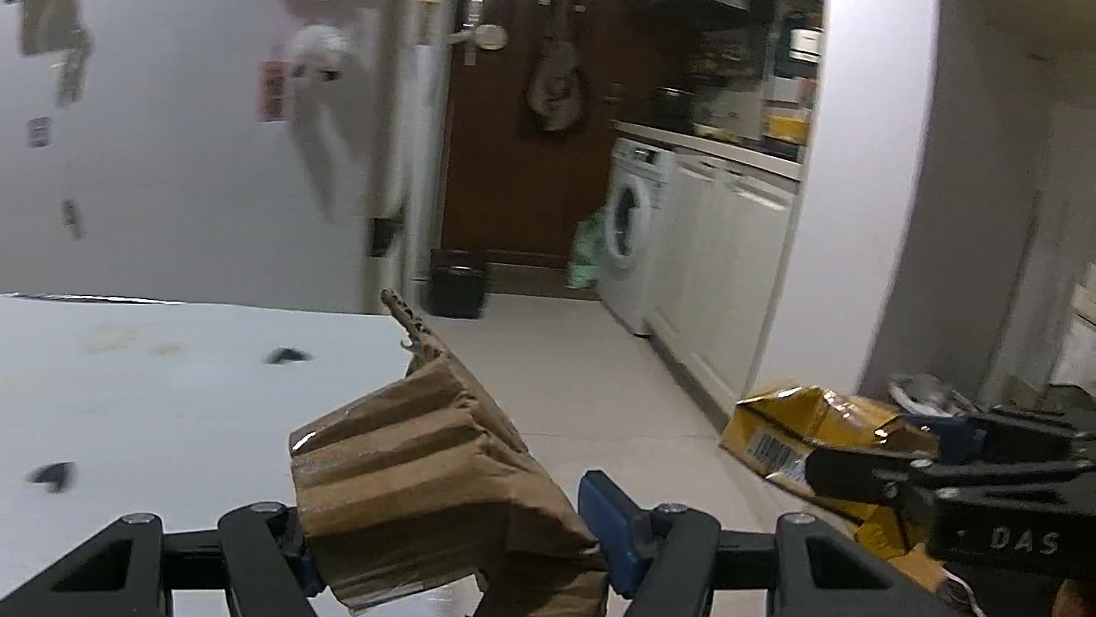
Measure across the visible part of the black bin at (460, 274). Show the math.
True size ≈ 24.6 cm
Opposite edges: (429, 281), (487, 289)
Size in the image = √((487 − 429)² + (289 − 281)²) = 59 px
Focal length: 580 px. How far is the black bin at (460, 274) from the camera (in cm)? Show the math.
Depth = focal length × true size ÷ size in the image = 580 × 24.6 ÷ 59 = 241.8 cm
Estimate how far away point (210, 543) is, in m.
0.093
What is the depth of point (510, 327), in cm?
248.8
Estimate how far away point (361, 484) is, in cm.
11.1
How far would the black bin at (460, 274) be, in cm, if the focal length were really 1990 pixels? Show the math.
Depth = focal length × true size ÷ size in the image = 1990 × 24.6 ÷ 59 = 829.7 cm
